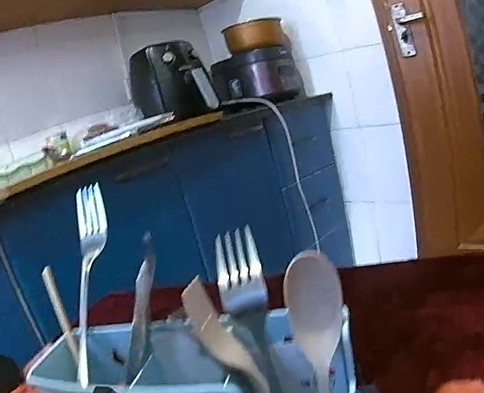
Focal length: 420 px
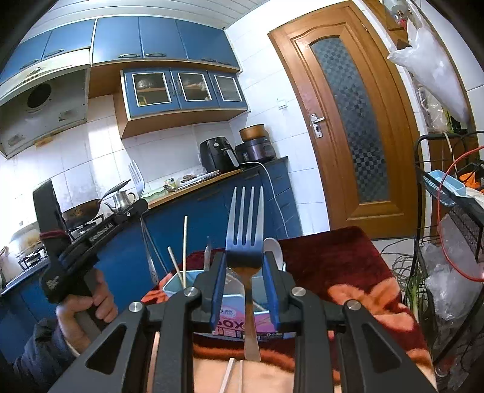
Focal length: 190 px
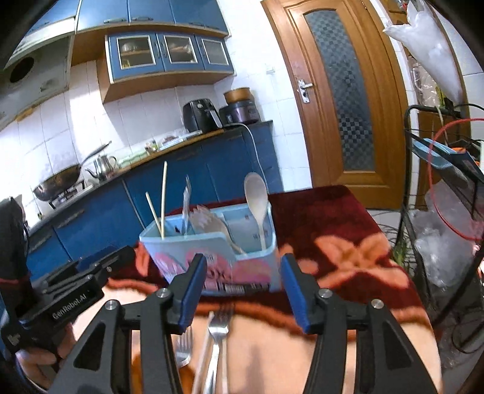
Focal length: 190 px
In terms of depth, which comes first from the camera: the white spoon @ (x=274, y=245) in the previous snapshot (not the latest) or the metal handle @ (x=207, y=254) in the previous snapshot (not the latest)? The white spoon.
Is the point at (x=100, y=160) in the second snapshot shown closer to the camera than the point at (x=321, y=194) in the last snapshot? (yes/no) No.
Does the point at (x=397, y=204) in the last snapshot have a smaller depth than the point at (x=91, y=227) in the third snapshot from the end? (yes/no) No.
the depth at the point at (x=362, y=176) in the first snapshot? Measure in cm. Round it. 156cm.
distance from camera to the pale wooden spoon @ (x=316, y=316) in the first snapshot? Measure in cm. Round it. 20cm.
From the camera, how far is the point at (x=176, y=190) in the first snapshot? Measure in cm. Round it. 101cm.
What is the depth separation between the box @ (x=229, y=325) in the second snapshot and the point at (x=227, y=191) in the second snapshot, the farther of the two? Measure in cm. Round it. 86cm.
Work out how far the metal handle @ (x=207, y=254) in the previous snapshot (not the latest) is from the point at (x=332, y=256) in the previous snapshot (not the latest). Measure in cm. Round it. 28cm.
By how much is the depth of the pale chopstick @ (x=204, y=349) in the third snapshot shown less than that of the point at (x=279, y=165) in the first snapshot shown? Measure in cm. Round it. 115cm.
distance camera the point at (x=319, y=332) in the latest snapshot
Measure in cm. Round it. 6cm.
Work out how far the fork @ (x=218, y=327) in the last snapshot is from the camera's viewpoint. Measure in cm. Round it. 19cm.
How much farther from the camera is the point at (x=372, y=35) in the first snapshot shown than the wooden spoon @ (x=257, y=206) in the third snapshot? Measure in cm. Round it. 112cm.
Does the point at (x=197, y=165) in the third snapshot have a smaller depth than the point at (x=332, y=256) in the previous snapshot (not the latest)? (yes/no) No.
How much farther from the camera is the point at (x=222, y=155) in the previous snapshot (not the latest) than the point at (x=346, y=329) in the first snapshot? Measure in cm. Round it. 110cm.
